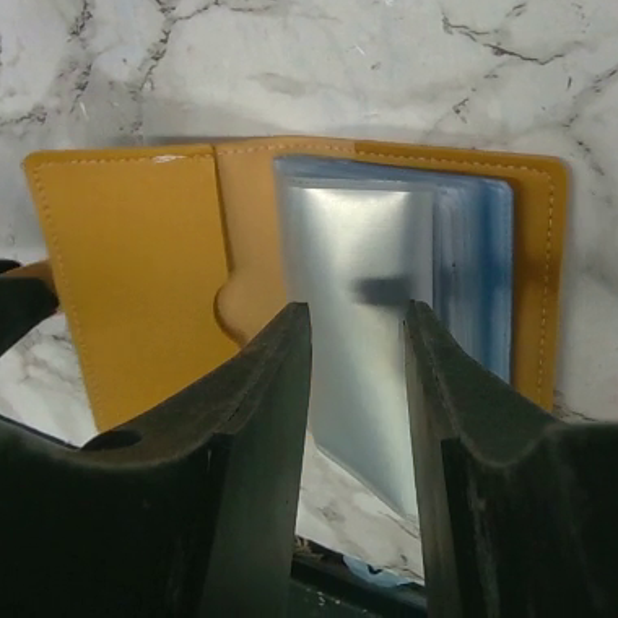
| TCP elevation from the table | 0.04 m |
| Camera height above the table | 0.15 m |
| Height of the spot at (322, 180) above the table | 0.02 m |
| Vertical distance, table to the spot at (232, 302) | 0.02 m |
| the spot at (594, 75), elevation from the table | 0.00 m |
